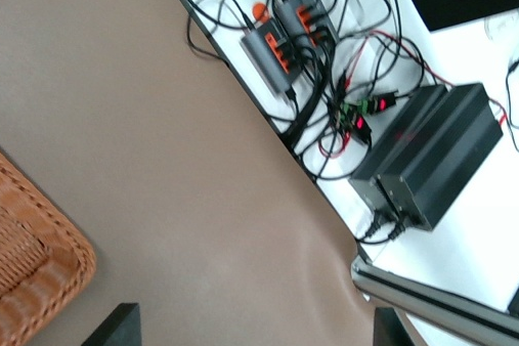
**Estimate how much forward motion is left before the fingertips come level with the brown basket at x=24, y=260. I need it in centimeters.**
25.5 centimeters

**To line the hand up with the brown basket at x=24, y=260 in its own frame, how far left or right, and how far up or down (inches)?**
left by 10.6 inches, down by 1.9 inches

